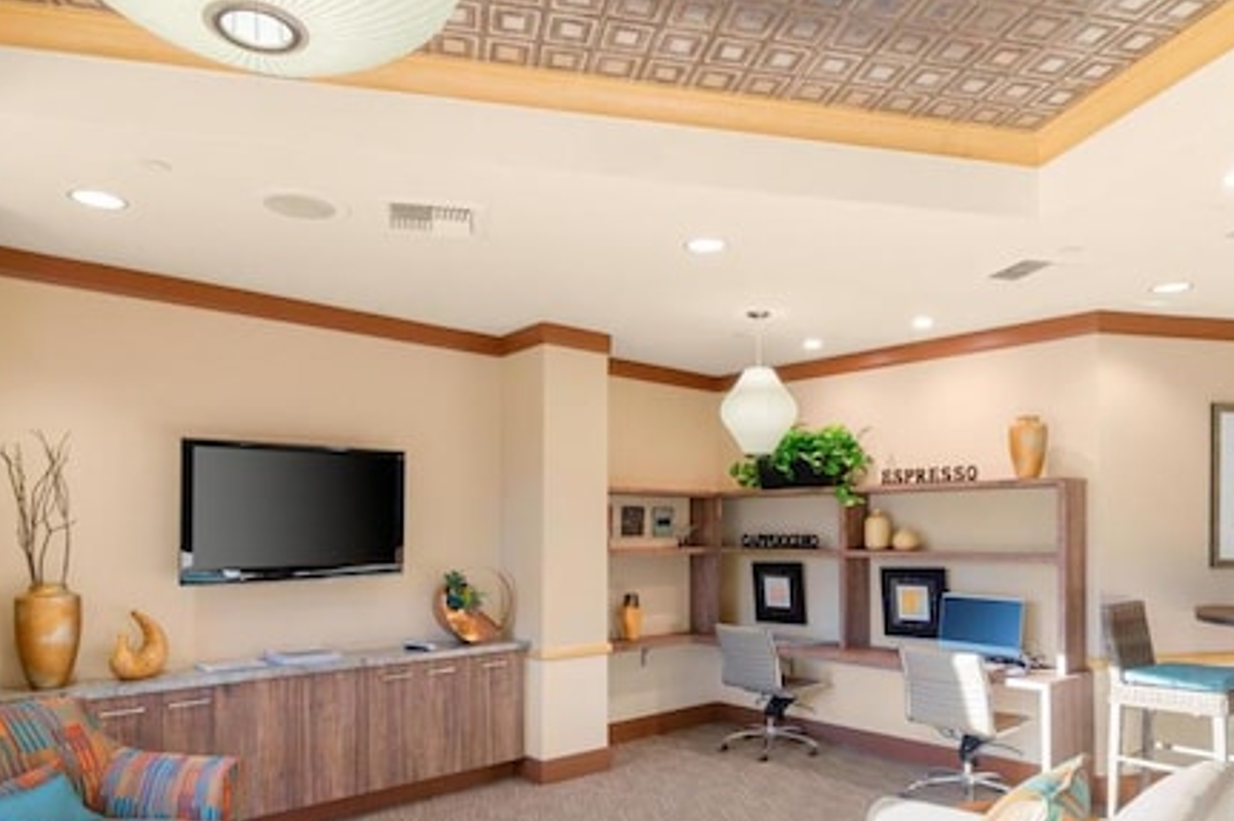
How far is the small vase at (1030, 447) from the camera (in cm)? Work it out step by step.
Edges: (1028, 414), (1028, 480)
True span ≈ 36.4 cm
Apparent span = 480 - 414 = 66 px
Focal length ≈ 860 px
Distance from the camera = focal length · true span / apparent span = 860 · 36.4 / 66 = 474.3 cm
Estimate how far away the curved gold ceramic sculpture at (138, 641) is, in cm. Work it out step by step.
Edges: (135, 609), (135, 681)
True span ≈ 31.9 cm
Apparent span = 681 - 609 = 72 px
Distance from the camera = focal length · true span / apparent span = 860 · 31.9 / 72 = 381.0 cm
